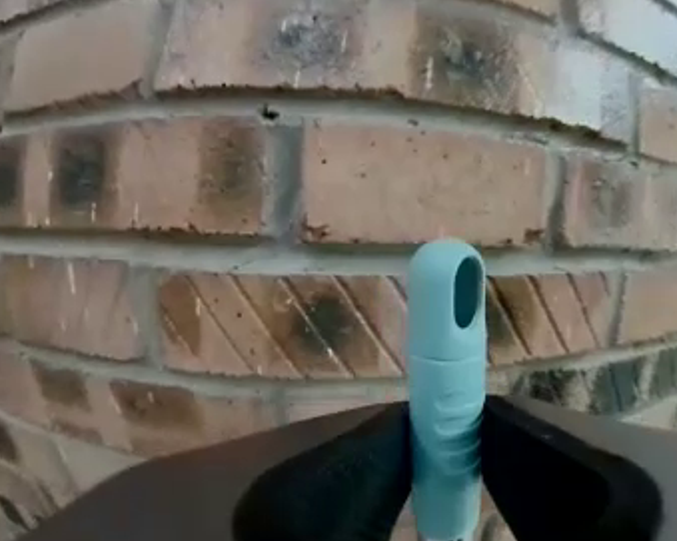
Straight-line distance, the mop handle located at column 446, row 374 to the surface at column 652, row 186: 7 in.
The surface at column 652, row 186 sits 4 in from the camera.
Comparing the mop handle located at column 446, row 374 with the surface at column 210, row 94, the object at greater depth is the surface at column 210, row 94.
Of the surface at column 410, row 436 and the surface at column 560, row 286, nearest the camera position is the surface at column 410, row 436.
